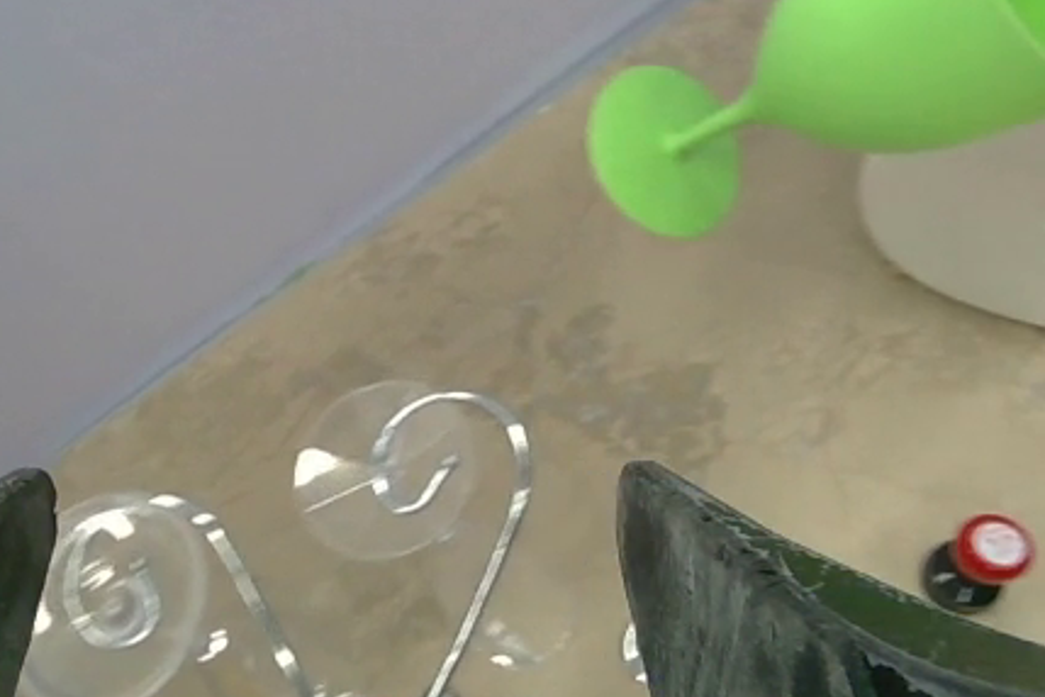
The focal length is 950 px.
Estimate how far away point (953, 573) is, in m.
0.531
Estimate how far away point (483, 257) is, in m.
0.748
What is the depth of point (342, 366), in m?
0.726
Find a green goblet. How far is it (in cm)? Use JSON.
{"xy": [948, 15], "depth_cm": 24.0}
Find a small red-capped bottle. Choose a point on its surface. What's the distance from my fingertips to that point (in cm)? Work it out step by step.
Where the fingertips would meet: at (332, 487), depth ≈ 14.8 cm
Small red-capped bottle: at (987, 556), depth ≈ 49.3 cm
Ahead = object depth - fingertip depth = 49.3 - 14.8 = 34.5 cm
Right of the fingertips ≈ 32.5 cm
Down from the fingertips ≈ 9.6 cm
Straight-line distance = √(ahead² + right² + down²) = √(34.5² + 32.5² + 9.6²) = 48.4 cm
